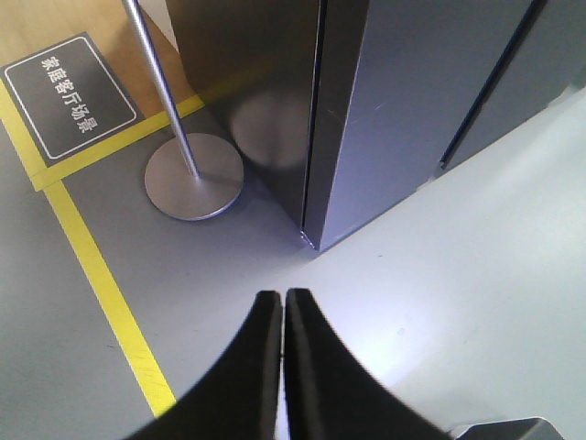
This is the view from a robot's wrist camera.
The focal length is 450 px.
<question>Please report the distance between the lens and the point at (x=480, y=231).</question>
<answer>It's roughly 1.160 m from the lens.</answer>
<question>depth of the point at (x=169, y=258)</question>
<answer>The camera is 1.152 m from the point at (x=169, y=258).</answer>
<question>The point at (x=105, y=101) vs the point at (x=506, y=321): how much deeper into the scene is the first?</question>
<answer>Roughly 0.298 m farther from the camera.</answer>
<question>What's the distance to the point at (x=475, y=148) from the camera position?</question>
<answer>Depth: 1.218 m.</answer>
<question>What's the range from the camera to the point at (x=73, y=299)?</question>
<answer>Depth: 1.121 m.</answer>
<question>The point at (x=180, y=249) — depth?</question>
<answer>About 1.161 m.</answer>
